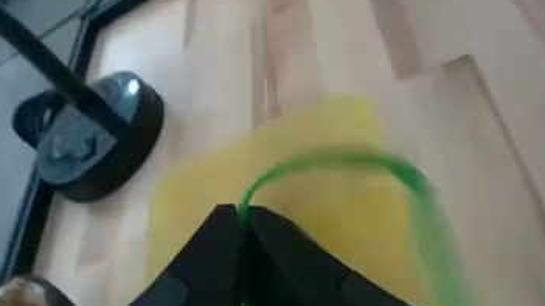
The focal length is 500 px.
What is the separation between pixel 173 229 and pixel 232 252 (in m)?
0.200

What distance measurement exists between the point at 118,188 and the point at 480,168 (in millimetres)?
267

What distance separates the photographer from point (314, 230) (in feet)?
0.945

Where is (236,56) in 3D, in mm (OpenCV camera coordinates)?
(-31, -81, 425)

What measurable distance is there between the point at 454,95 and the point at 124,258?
0.786ft

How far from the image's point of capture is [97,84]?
46.5 cm

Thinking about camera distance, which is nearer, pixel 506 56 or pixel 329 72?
pixel 506 56

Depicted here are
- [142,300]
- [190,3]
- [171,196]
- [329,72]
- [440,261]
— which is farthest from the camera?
[190,3]

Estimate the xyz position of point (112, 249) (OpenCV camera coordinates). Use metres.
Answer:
(-0.120, 0.072, 0.365)

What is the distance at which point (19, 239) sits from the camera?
40.1cm

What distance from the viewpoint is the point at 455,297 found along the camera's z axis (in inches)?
9.36

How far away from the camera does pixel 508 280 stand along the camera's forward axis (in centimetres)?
23.2

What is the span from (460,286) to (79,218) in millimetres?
296

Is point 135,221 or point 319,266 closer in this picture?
point 319,266

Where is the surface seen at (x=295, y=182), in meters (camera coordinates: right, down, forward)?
(0.013, 0.018, 0.315)

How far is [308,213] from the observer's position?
0.975ft

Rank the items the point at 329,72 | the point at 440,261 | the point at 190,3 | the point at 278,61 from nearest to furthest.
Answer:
the point at 440,261 < the point at 329,72 < the point at 278,61 < the point at 190,3

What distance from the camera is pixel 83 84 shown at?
43.6cm

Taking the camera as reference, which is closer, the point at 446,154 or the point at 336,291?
the point at 336,291

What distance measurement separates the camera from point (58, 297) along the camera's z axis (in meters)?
0.286

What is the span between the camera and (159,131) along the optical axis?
41.7 centimetres

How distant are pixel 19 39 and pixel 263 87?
205 millimetres

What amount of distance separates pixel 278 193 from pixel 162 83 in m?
0.200
